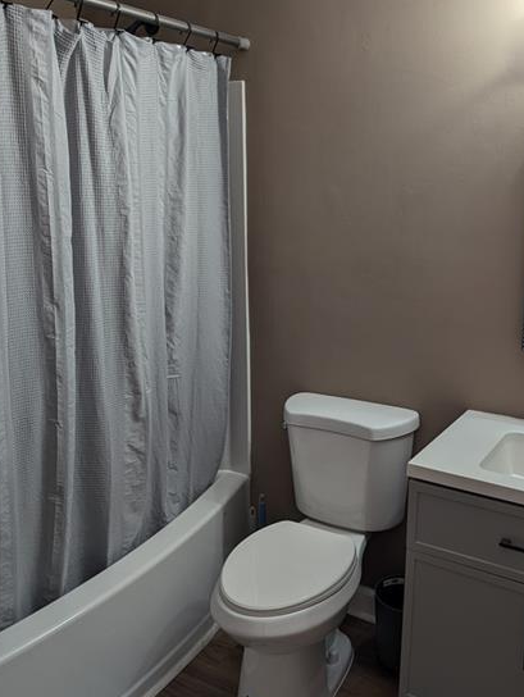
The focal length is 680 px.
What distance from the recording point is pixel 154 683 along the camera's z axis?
2.17m

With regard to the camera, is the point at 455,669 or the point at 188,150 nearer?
the point at 455,669

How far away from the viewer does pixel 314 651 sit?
6.62ft

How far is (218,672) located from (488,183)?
1775 millimetres

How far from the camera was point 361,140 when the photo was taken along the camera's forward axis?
2176 millimetres

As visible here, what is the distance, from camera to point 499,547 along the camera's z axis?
1651 mm

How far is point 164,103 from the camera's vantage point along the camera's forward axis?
2.10 metres

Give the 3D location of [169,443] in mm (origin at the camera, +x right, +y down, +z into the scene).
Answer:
(-308, 320, 2294)

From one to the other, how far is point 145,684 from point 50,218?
1444mm

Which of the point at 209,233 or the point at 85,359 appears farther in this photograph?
the point at 209,233

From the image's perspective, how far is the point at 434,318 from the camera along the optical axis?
2148mm

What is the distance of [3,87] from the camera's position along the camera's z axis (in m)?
1.66

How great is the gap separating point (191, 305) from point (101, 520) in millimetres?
737

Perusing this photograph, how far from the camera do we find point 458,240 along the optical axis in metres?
2.07

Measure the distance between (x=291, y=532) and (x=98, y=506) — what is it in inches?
23.9

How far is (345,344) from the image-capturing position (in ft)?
7.70

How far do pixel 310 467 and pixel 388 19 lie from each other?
1422 millimetres

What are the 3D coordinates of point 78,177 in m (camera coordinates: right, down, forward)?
(-0.49, -0.46, 1.86)

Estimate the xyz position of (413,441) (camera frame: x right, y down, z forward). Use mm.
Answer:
(501, 307, 2230)

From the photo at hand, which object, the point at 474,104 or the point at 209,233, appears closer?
the point at 474,104

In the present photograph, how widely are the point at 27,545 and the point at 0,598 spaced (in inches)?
5.8
